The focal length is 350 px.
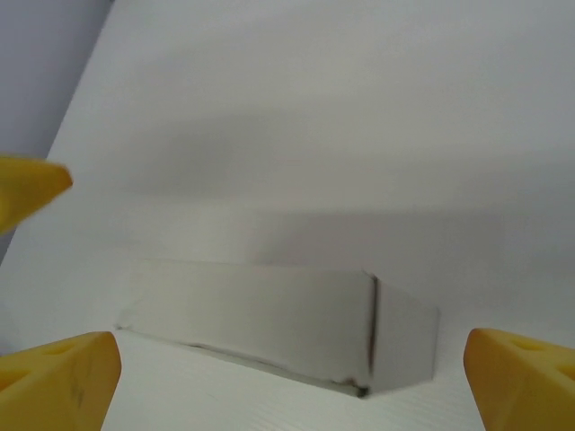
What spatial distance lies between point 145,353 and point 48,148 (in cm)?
52.0

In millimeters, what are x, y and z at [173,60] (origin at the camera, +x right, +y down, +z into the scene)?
(-156, -208, 470)

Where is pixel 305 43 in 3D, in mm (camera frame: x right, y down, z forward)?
(15, -166, 337)

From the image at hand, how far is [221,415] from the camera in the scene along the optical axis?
25.6 centimetres

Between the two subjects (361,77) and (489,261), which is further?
(361,77)

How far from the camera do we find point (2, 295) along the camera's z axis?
1.744ft

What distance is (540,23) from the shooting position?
0.220 metres

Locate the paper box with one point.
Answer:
(269,323)

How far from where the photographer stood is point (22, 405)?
63 millimetres

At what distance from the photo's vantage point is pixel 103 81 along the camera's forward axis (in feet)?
1.902

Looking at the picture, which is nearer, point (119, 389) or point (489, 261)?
point (489, 261)

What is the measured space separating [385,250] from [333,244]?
0.126 feet

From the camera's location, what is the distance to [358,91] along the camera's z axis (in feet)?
0.929

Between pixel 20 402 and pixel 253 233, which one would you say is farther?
pixel 253 233

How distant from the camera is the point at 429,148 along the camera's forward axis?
235 mm

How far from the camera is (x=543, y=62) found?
0.212m

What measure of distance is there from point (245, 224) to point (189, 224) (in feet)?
0.244

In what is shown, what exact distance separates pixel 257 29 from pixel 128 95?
0.236 meters
